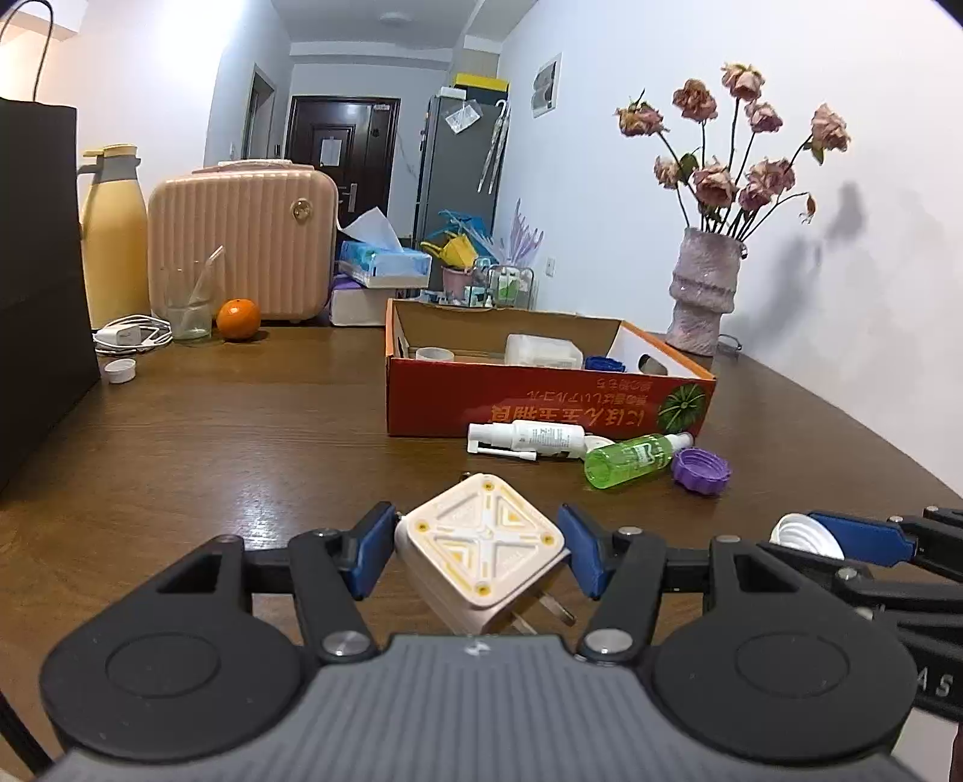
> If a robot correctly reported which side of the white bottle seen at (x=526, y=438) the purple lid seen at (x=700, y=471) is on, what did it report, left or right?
right
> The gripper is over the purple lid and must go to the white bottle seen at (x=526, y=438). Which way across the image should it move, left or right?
left
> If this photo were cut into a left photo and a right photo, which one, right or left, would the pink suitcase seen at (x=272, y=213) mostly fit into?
left
